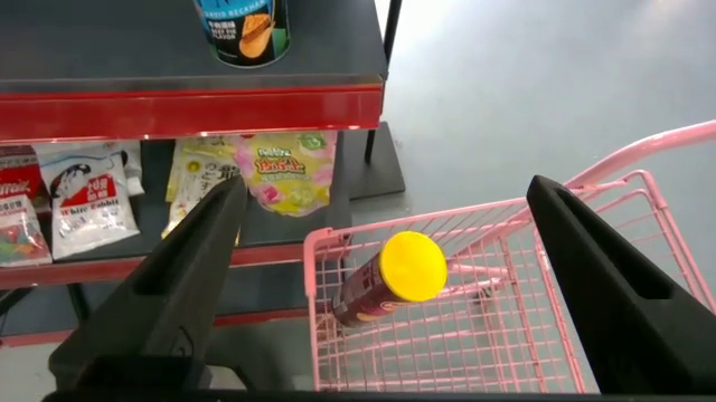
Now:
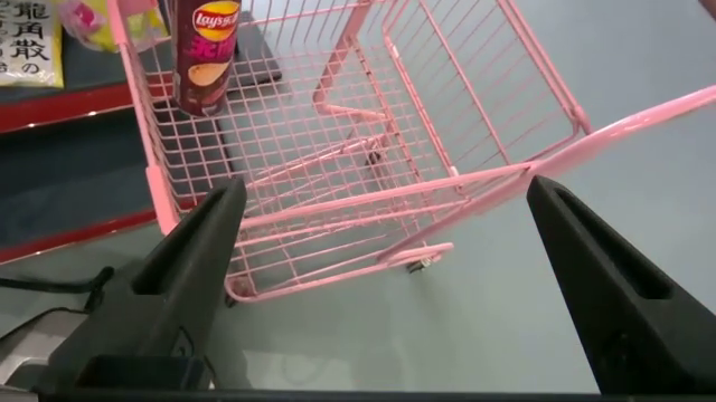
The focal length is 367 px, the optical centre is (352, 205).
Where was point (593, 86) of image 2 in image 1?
out of view
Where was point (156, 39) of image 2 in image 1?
[319, 207]
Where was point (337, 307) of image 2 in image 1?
out of view
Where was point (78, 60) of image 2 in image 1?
[255, 222]
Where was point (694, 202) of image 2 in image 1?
out of view
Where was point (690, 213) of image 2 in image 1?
out of view
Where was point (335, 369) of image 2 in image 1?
out of view
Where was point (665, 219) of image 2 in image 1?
out of view
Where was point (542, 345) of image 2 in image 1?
out of view
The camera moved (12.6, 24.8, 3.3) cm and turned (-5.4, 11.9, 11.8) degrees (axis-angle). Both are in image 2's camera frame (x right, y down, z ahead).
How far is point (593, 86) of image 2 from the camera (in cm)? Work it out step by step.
Match in image 1: out of view, so can't triangulate
Depth by eye: about 156.7 cm
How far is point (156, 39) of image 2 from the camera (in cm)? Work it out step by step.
Match in image 1: (319, 207)
Lens distortion: small
Without the rotation = (319, 207) rotated by (5.4, -11.9, -11.8) degrees = (237, 187)
Disparity in y = 187 - 39 = 148 px
Pixels from centre = 187 - 205 = -18 px
Depth = (focal length * move down - pixels from centre * move ahead) / disparity = (367 * 24.8 - (-18) * 3.3) / 148 = (9101.6 - (-59.4)) / 148 = 9161 / 148 = 61.9 cm
